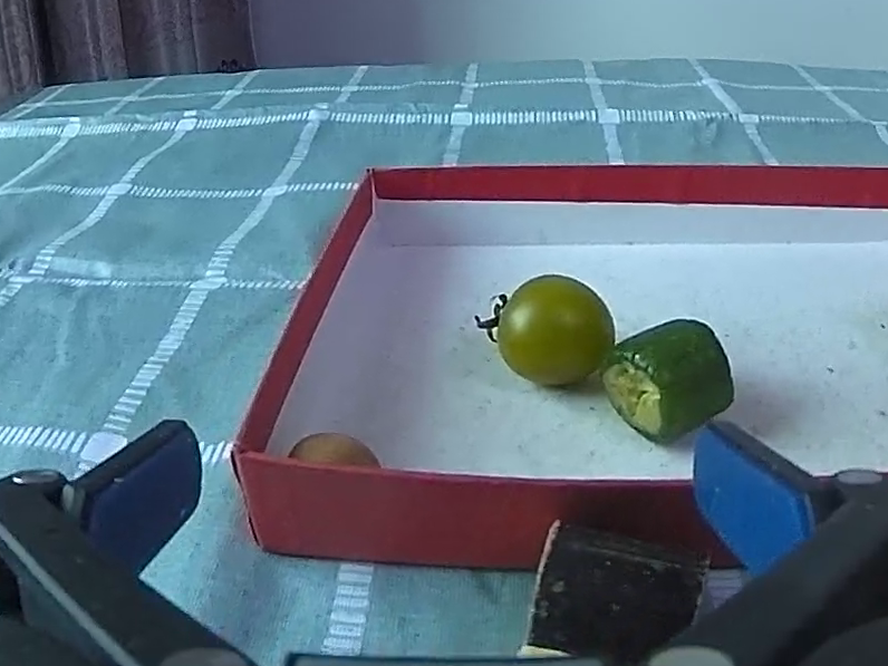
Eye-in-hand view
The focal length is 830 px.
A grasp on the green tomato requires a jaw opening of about 3.6 centimeters.
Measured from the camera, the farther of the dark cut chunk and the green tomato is the green tomato.
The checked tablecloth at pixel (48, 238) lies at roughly 38.2 centimeters from the camera.
